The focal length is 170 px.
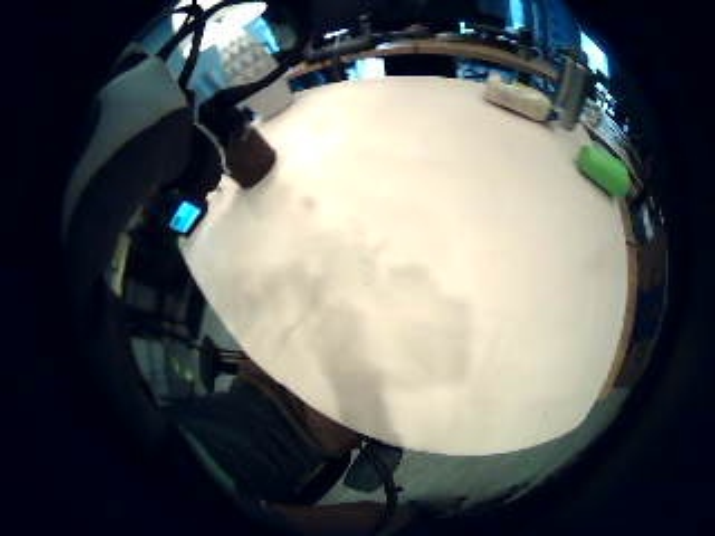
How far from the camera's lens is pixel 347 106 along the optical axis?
0.345m

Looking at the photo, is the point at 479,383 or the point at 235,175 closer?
the point at 479,383

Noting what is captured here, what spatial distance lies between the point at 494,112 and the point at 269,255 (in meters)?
0.450

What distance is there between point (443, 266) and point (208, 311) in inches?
87.18

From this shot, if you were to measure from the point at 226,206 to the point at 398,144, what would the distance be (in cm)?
39.7

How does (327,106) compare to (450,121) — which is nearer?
(450,121)

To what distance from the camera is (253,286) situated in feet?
0.710

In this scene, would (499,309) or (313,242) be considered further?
(313,242)

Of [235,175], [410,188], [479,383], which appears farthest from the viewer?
[235,175]

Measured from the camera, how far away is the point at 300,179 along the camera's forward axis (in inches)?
10.74

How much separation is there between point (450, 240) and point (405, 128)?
0.679 feet

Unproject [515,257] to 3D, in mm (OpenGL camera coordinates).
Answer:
(147, -13, -129)

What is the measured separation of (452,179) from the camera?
0.183 metres

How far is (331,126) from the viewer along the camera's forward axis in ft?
1.050

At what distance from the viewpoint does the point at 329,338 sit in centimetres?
15.9

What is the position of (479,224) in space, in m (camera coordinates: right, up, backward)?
(0.120, 0.020, -0.153)

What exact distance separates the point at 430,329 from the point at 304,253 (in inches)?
6.37

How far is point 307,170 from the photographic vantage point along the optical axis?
0.906 ft

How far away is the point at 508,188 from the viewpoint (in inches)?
6.10

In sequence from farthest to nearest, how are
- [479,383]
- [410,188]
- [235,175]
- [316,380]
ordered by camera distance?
1. [235,175]
2. [410,188]
3. [316,380]
4. [479,383]

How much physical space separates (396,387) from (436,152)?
274 millimetres

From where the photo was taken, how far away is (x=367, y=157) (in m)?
0.242

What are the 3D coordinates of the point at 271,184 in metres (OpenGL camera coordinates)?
(-0.173, 0.117, -0.301)
